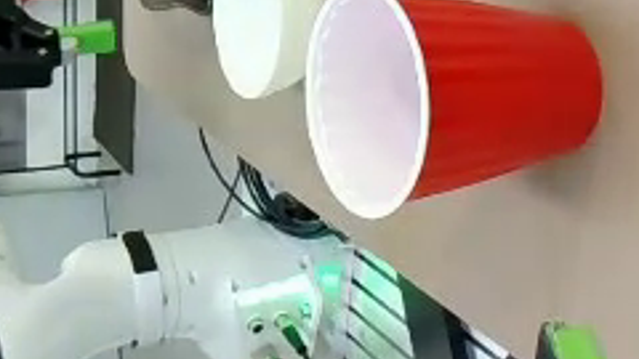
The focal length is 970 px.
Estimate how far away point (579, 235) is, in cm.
42.6
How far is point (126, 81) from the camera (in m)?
4.137
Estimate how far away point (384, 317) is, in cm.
86.1
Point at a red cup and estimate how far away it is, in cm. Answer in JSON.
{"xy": [437, 97], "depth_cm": 35.1}
